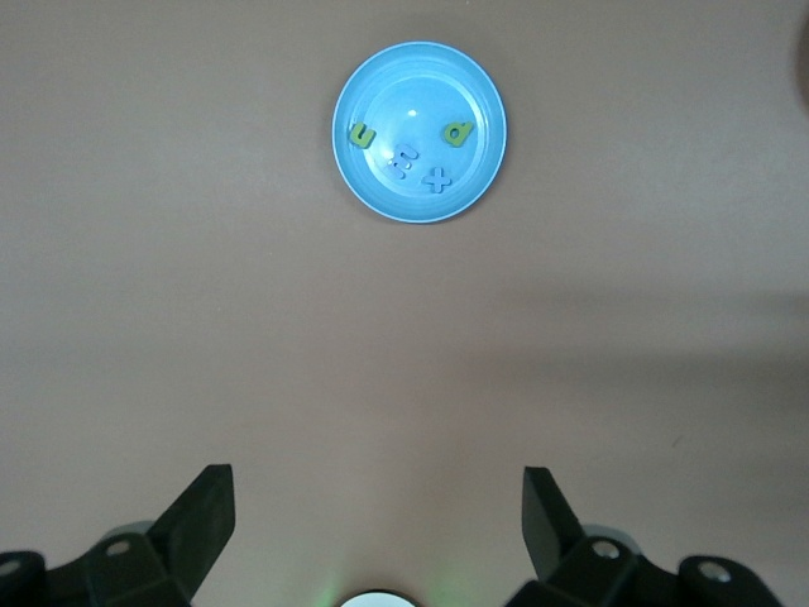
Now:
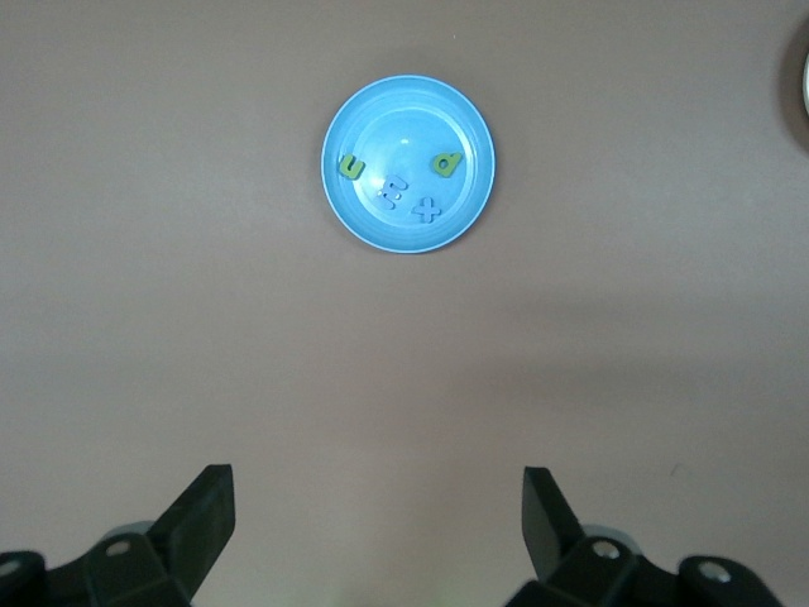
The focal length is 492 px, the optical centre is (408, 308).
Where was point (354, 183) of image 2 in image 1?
[365, 152]
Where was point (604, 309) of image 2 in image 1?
[613, 281]
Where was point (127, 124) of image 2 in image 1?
[136, 89]
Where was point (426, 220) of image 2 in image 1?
[436, 190]
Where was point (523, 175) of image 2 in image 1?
[535, 145]
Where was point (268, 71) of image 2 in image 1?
[279, 36]
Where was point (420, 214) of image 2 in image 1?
[430, 184]
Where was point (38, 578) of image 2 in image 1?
on the gripper
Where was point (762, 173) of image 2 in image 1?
[776, 146]
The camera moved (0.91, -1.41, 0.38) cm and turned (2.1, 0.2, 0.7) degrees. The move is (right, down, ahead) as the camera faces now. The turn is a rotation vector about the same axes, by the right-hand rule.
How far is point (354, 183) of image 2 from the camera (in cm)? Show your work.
Match in image 1: (365, 152)
Lens distortion: small
Corrected for the turn = (365, 152) rotated by (-2.1, -0.2, -0.7) degrees = (362, 172)
Shift in y = 172 - 183 = -11 px
Pixels from centre = 172 - 308 = -136 px
Depth = (focal length × move down - pixels from centre × move ahead) / shift = (492 × (-1.41) - (-136) × 0.38) / (-11) = (-693.72 - (-51.68)) / (-11) = -642.04 / (-11) = 58.4 cm
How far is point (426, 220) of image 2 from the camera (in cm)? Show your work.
Match in image 1: (436, 190)
Lens distortion: small
Corrected for the turn = (436, 190) rotated by (-2.1, -0.2, -0.7) degrees = (433, 209)
Shift in y = 209 - 220 = -11 px
Pixels from centre = 209 - 308 = -99 px
Depth = (focal length × move down - pixels from centre × move ahead) / shift = (492 × (-1.41) - (-99) × 0.38) / (-11) = (-693.72 - (-37.62)) / (-11) = -656.1 / (-11) = 59.6 cm
